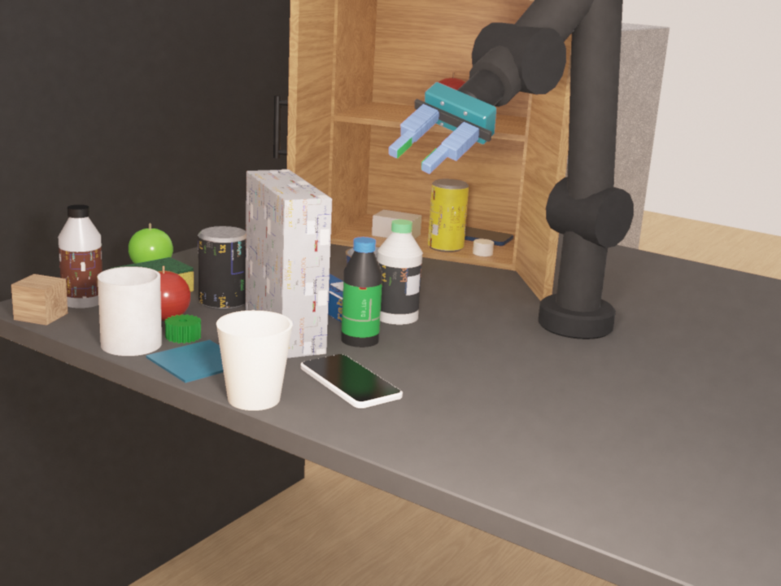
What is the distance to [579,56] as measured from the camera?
1.30 m

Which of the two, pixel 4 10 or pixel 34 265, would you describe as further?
pixel 34 265

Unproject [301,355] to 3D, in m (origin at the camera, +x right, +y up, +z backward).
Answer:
(-0.118, -0.083, -1.300)

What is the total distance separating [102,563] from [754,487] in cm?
144.6

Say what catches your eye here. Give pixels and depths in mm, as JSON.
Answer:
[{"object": "box", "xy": [289, 255], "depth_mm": 1247}, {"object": "gear", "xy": [182, 329], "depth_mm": 1318}]

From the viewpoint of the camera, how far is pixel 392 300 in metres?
1.43

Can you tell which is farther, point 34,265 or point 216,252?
point 34,265

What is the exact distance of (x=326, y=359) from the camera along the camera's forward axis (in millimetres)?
1277

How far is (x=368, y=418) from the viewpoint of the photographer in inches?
44.81

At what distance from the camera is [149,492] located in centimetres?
210.3

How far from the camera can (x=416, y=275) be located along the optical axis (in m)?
1.42

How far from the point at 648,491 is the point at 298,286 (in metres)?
0.51

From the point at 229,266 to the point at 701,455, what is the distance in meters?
0.71

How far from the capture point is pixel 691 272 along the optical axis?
1.77 m

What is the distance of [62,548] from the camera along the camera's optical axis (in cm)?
193.1

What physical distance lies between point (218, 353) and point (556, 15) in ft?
2.03

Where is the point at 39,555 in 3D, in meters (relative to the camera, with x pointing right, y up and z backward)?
(-0.675, -0.505, -1.886)

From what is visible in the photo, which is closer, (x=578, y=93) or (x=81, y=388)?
(x=578, y=93)
